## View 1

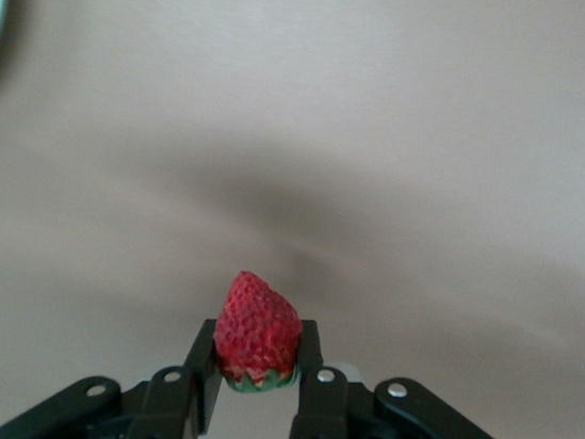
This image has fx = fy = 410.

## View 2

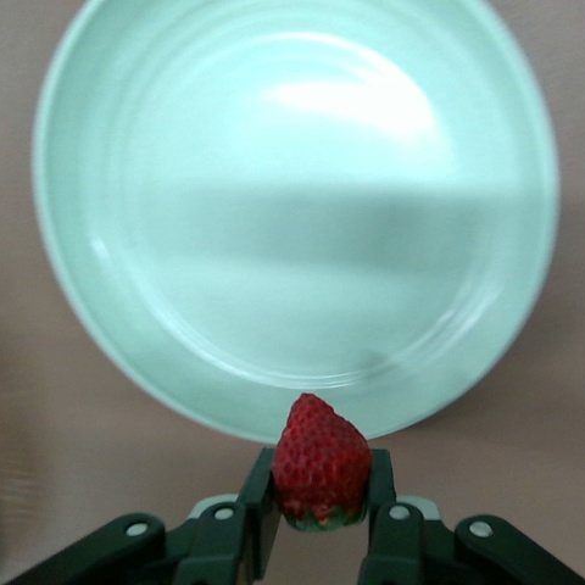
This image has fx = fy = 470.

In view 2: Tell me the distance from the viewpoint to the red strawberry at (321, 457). approximately 0.133 m
